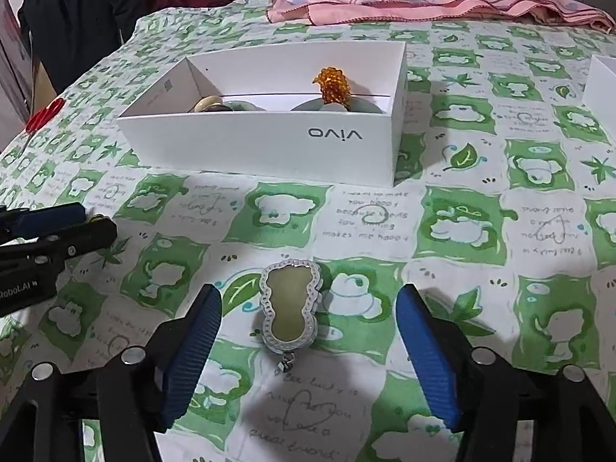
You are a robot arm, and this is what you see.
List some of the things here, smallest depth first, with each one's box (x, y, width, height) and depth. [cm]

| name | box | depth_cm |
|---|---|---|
| white vivo box | [118, 41, 289, 146] | 17.1 |
| orange amber figurine | [313, 67, 38, 43] | 20.4 |
| red scissors | [20, 97, 46, 58] | 41.0 |

